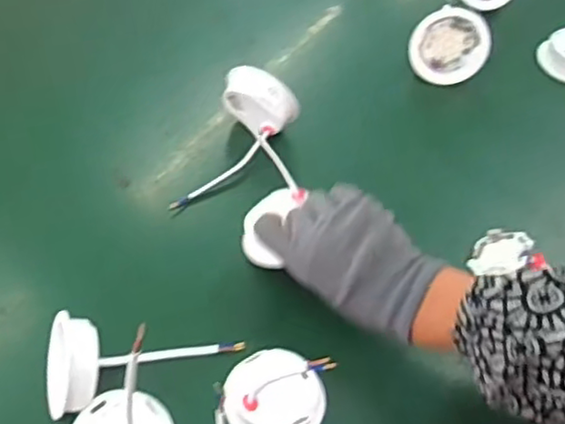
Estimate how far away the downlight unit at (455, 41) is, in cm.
66.4
